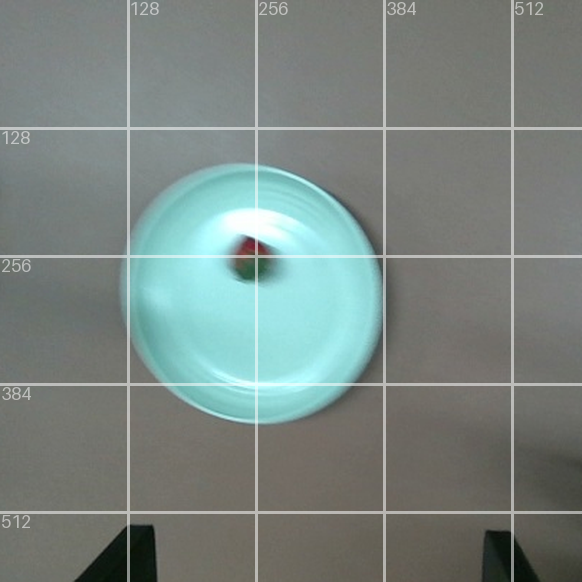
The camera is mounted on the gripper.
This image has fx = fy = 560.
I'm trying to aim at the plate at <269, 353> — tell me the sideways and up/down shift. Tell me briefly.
Just 6.0cm left and 3.5cm up.

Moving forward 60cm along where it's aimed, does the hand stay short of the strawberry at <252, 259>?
No

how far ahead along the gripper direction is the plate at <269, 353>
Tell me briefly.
The plate at <269, 353>: 29.3cm.

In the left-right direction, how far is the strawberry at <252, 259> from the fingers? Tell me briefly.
6.8cm left.

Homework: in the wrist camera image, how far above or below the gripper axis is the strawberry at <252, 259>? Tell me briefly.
About 10.8cm up.

